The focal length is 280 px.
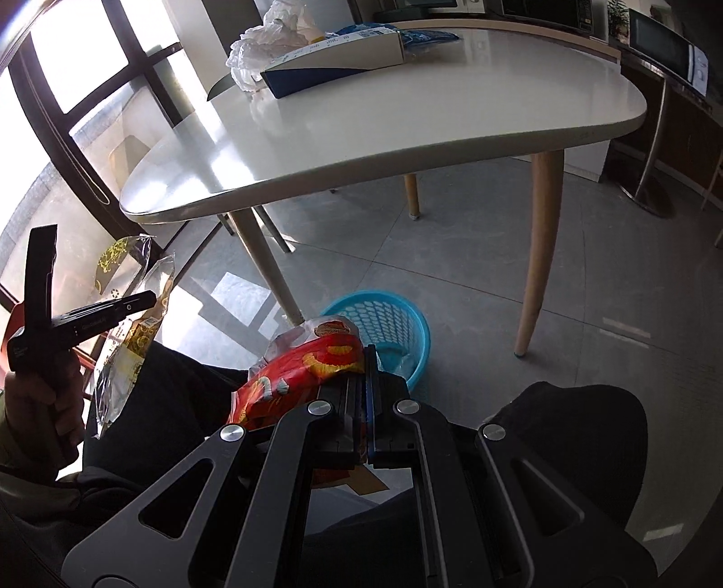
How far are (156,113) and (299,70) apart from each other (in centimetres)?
182.8

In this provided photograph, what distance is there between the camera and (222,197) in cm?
10.9

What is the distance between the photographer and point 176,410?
30.8cm

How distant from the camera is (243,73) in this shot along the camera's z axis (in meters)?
0.24

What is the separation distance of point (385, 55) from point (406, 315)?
0.51 m

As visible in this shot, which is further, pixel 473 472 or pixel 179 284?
pixel 179 284

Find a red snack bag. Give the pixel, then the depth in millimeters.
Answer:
[298, 375], 98 millimeters

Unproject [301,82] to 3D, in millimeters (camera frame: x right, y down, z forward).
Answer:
(-49, -168, 182)

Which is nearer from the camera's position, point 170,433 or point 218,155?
point 218,155

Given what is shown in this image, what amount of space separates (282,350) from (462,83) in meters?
0.17

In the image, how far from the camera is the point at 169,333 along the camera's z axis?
1.07 metres

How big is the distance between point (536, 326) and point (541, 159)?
1.982 ft

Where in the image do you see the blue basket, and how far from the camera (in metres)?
(384, 326), 0.714 metres

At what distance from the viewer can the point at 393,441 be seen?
7.0 cm

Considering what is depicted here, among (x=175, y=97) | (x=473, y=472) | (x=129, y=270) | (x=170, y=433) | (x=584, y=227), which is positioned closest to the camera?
(x=473, y=472)

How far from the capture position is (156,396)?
291mm

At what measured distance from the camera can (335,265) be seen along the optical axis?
1.04 metres

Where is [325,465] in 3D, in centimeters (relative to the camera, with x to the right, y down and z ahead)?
(-1.0, 5.3, 6.9)

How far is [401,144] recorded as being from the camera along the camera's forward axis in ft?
0.30
